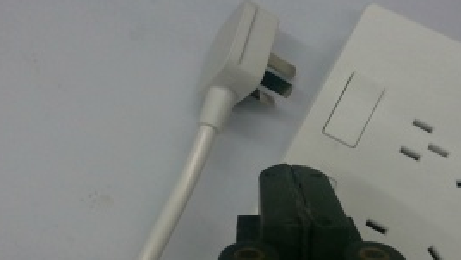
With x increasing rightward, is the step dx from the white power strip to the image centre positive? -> no
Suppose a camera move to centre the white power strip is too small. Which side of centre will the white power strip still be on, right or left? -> right
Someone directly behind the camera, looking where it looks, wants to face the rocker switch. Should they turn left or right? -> right
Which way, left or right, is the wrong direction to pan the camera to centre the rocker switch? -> left
